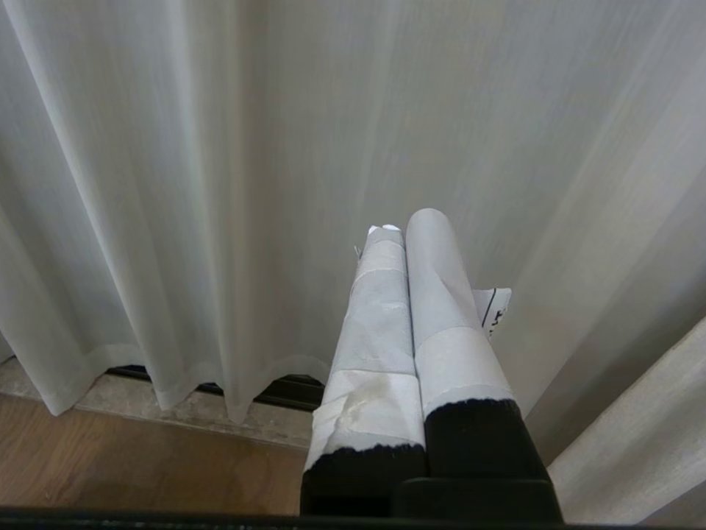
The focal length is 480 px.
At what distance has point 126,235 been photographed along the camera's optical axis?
0.640 meters

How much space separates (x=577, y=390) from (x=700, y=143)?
39.5 centimetres

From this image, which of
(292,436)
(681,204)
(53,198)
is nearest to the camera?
(681,204)

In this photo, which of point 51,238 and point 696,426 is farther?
point 51,238

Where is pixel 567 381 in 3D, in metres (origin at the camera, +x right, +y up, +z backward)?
(0.304, -0.166, -0.664)

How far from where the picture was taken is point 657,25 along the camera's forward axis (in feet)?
1.374

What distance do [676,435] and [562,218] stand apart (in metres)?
0.281

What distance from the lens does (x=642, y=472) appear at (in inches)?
22.64

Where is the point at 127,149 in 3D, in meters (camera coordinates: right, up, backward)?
(-0.265, 0.135, -0.567)

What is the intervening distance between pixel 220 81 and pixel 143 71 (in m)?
0.093

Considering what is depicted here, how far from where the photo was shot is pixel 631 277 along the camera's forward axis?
20.32 inches

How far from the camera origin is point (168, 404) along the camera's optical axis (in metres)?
0.967

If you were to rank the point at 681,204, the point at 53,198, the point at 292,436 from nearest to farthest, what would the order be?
the point at 681,204, the point at 53,198, the point at 292,436

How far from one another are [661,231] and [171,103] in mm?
536

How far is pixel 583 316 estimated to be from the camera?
0.566m

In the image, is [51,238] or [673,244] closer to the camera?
[673,244]

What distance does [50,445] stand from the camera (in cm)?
90.3

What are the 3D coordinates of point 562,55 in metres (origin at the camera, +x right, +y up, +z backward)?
(0.209, 0.208, -0.468)

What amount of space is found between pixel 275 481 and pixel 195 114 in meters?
0.705

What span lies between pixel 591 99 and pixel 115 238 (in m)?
0.592

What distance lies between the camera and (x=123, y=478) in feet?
2.891

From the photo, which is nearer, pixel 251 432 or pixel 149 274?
pixel 149 274

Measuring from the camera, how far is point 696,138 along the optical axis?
1.396 feet
